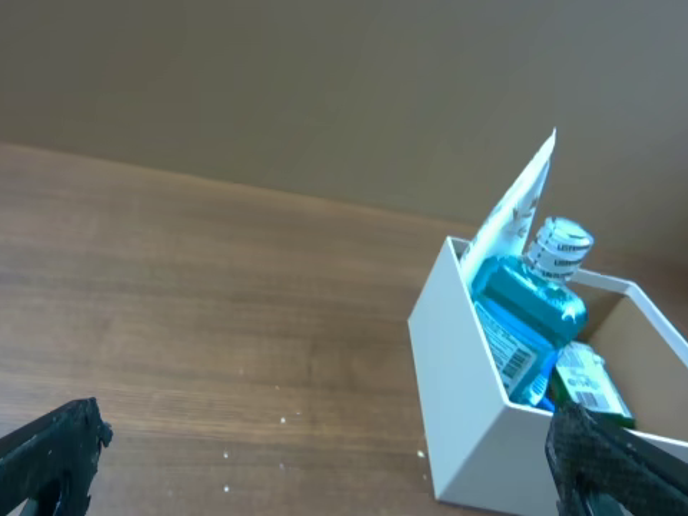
Say how far the point at (463, 154) is from the point at (123, 394). (in cm) It comes to 50.4 cm.
Range to the point at (240, 367)? (in cm) About 36.0 cm from the camera.
Are the camera and the point at (463, 154) separated by more than 31 cm? yep
